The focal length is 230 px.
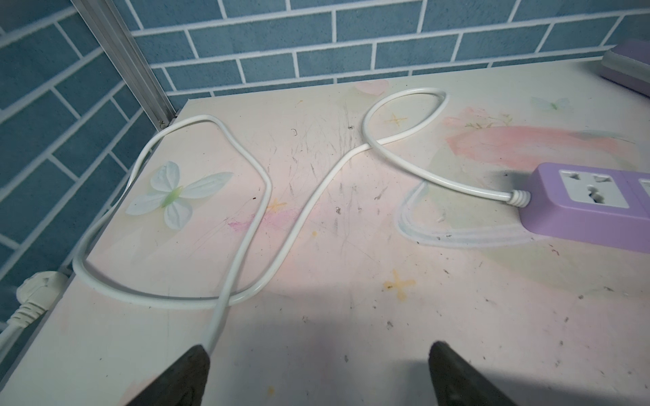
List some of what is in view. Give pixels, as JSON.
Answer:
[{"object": "white cord", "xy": [305, 210]}, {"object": "purple power strip", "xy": [591, 200]}]

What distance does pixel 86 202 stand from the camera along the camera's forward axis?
0.295 metres

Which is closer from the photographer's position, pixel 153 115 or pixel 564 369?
pixel 564 369

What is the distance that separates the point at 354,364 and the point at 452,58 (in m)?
0.430

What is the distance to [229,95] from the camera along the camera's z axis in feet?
1.253

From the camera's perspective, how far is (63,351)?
169 millimetres

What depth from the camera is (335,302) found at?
170mm

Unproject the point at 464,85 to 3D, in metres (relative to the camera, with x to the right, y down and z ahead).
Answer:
(0.217, -0.182, 0.336)

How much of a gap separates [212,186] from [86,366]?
0.169 meters

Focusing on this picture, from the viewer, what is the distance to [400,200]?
0.221 metres

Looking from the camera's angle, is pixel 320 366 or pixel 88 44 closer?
pixel 320 366

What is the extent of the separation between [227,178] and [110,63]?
25.7 cm

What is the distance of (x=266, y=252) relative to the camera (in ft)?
0.659

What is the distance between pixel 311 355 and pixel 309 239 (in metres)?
0.086

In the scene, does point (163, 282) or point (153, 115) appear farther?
point (153, 115)

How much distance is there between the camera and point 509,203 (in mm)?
203

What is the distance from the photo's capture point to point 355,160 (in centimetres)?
26.0

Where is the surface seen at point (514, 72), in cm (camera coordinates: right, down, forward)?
(30.0, -20.7, 34.6)
